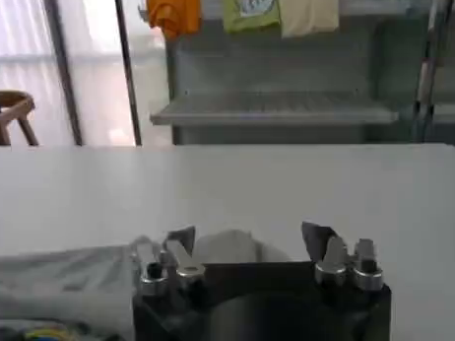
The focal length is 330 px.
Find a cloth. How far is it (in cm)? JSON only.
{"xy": [308, 0], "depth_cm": 104.0}
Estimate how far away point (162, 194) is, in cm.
47.5
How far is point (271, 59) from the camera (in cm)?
146.3
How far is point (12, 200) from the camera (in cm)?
46.9
